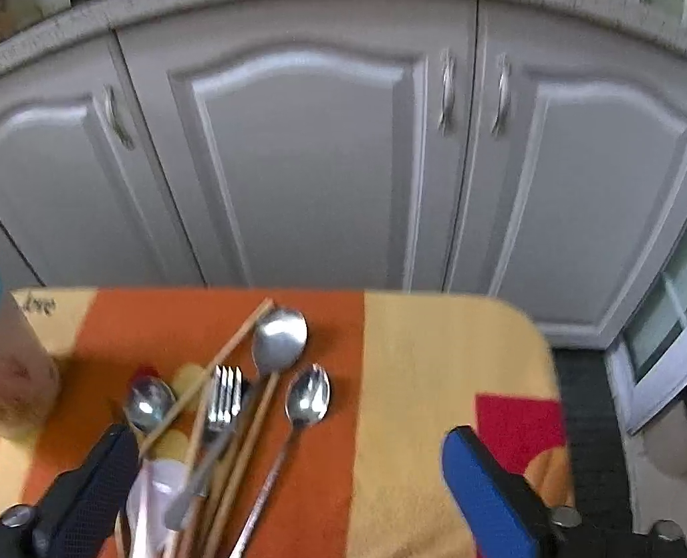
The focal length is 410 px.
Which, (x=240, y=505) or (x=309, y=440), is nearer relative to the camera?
(x=240, y=505)

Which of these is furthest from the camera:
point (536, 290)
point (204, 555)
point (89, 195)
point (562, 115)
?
point (536, 290)

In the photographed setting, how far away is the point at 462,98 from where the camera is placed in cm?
46.7

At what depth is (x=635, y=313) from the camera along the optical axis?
781 millimetres

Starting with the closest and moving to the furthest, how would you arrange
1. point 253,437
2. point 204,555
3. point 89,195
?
point 204,555, point 253,437, point 89,195

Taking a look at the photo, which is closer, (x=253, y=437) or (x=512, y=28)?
(x=253, y=437)

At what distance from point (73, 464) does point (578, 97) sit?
669mm

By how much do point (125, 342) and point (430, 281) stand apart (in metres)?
0.528

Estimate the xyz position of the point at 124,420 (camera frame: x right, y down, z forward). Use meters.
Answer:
(-0.164, 0.106, 0.267)

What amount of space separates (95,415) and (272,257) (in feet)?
1.518

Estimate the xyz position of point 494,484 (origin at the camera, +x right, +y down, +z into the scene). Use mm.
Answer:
(37, 47, 85)

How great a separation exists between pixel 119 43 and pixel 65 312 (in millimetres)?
357

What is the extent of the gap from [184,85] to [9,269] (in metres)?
0.616

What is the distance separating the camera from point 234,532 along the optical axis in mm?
214

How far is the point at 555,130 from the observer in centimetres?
48.1

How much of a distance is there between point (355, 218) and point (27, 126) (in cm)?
56.2

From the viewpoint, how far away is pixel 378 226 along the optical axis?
25.09 inches

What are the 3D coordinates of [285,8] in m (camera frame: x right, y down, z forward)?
(-0.053, -0.312, 0.396)

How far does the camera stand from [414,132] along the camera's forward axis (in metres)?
0.513

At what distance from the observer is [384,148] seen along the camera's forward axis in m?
0.534

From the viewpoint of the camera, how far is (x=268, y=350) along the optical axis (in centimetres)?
29.8

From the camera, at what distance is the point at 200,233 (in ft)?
2.198

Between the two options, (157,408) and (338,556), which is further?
(157,408)
